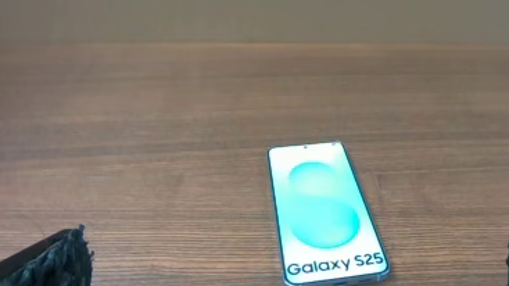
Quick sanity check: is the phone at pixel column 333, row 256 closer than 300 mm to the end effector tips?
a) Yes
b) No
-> a
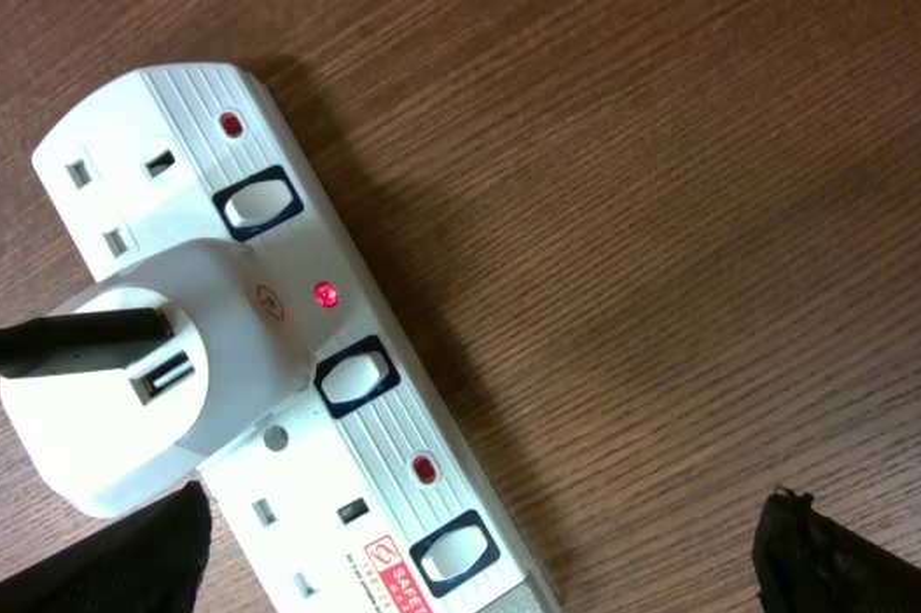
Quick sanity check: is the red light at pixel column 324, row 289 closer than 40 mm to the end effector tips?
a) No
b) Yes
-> a
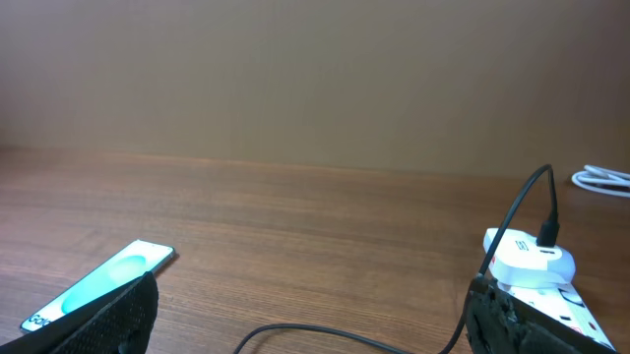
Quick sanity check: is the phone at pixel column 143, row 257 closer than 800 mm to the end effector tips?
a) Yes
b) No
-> a
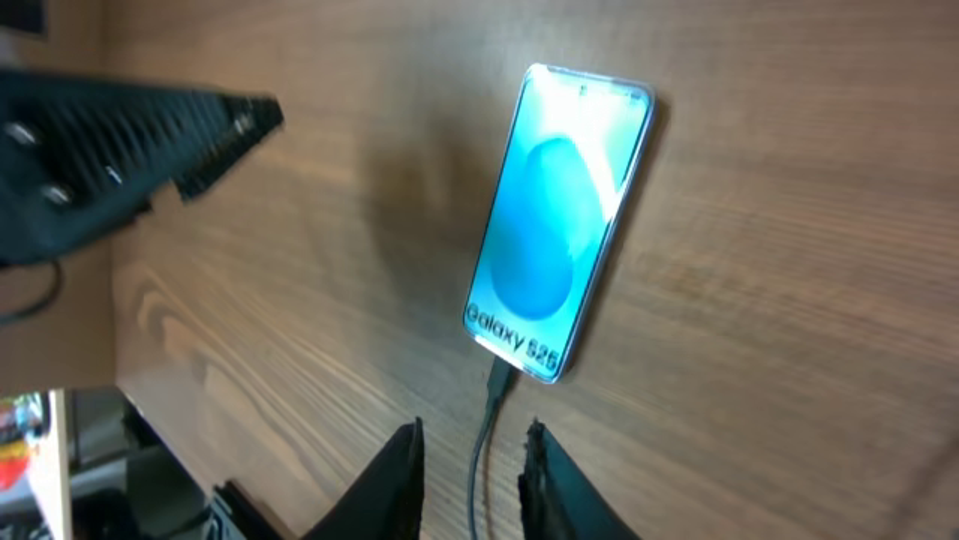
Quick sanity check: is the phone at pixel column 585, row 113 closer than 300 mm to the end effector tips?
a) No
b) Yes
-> b
